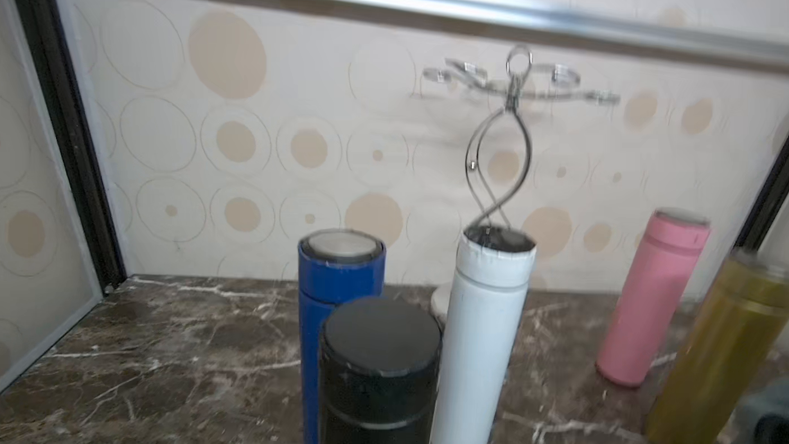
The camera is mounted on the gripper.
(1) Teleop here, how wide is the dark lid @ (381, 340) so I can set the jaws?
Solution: 5.3 centimeters
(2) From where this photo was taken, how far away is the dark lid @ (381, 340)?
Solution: 18.0 centimeters
